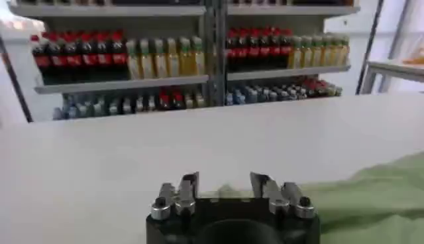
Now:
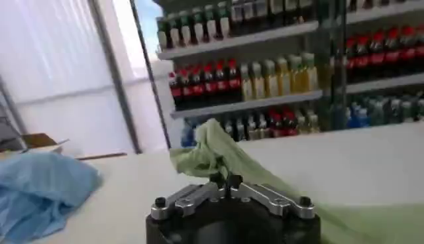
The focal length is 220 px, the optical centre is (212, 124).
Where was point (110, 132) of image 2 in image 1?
out of view
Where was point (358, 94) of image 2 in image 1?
[240, 82]
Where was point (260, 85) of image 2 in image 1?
[148, 64]
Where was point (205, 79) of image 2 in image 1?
[82, 50]
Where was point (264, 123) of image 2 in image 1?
[152, 105]
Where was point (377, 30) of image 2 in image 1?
[257, 27]
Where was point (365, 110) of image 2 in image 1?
[244, 97]
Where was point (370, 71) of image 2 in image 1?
[249, 63]
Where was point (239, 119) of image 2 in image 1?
[127, 99]
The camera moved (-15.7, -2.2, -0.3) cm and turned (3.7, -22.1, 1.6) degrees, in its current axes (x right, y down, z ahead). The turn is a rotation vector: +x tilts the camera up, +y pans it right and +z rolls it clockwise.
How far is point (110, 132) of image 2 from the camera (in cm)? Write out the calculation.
Match in image 1: out of view, so can't triangulate
Depth by eye ≈ 214.9 cm
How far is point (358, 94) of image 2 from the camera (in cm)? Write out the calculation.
Match in image 1: (240, 82)
Lens distortion: small
With the camera's turn undone = (240, 82) rotated by (-3.7, 22.1, -1.6) degrees = (334, 90)
Shift in x = 334 - 358 = -24 px
Pixels from centre = 334 - 212 = 122 px
Depth = (focal length * move right - pixels from centre * move ahead) / shift = (220 * (-15.7) - 122 * (-0.3)) / (-24) = (-3454 - (-36.6)) / (-24) = -3417.4 / (-24) = 142.4 cm
